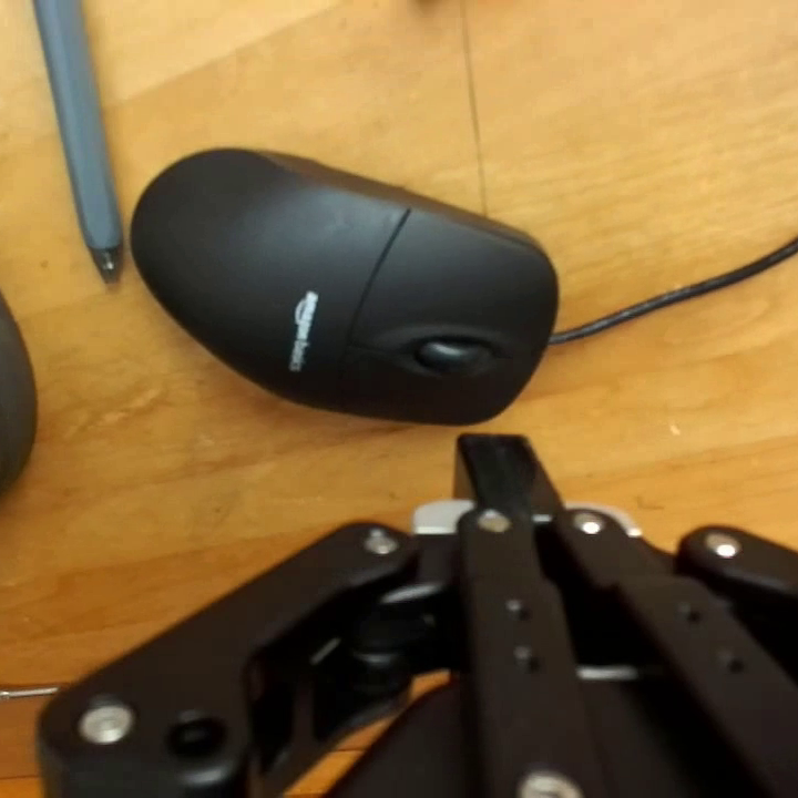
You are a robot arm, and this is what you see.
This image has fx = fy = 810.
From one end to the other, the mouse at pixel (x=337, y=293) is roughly 10.5 cm.
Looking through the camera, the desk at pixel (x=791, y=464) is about 22.5 cm away.
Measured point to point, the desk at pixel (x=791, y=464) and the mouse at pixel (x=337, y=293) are 13.9 cm apart.
